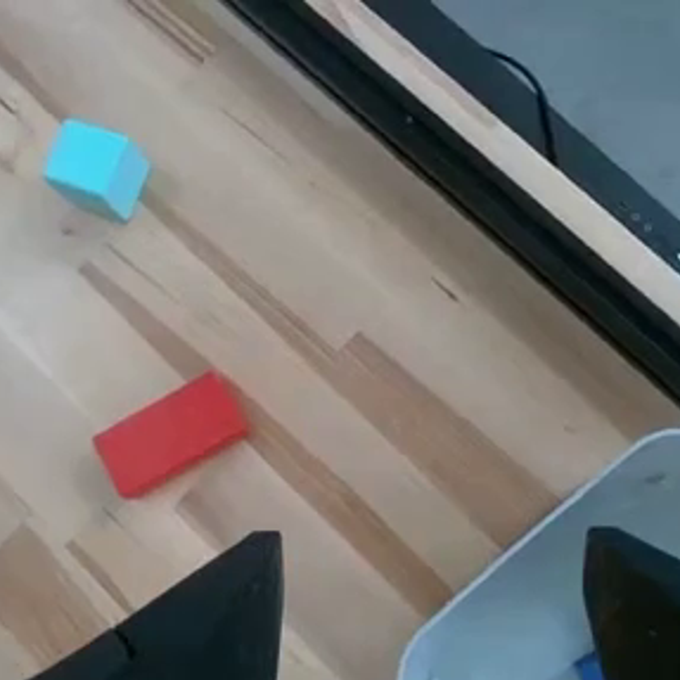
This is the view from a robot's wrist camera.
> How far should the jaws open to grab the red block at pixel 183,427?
0.031 m.
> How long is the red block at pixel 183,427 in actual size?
0.061 m.
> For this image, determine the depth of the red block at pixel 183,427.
0.333 m.
